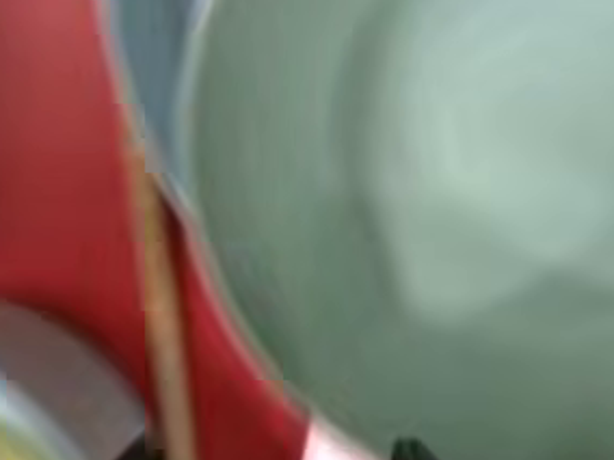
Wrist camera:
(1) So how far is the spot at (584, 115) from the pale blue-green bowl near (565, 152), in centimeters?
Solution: Estimated: 0.8 cm.
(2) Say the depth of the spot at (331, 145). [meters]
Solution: Its depth is about 0.144 m.
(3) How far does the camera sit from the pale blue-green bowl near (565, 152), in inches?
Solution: Close to 5.5 in.
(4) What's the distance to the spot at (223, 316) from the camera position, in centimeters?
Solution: Somewhere near 16.7 cm.
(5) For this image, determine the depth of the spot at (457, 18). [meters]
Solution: I'd say 0.136 m.
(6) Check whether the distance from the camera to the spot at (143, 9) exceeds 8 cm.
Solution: Yes.
